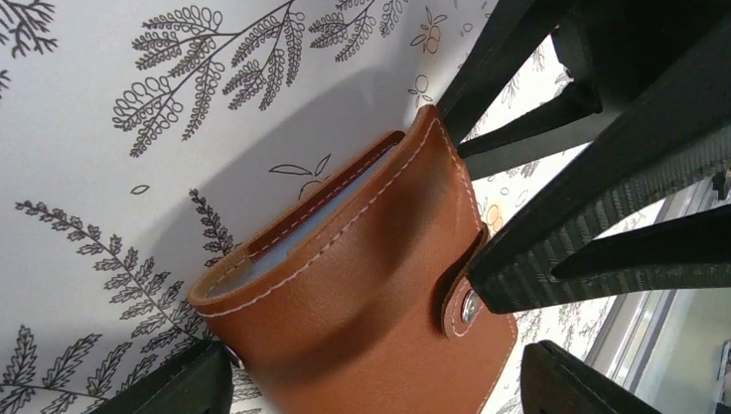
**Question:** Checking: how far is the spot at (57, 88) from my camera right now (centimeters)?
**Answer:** 7.2

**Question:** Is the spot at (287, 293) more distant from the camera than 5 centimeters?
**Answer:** yes

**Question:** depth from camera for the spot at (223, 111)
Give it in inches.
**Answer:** 3.6

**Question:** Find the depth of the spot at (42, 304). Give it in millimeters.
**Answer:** 75

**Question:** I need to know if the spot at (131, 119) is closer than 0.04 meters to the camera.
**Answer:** no

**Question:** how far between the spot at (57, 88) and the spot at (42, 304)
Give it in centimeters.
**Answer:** 3.7

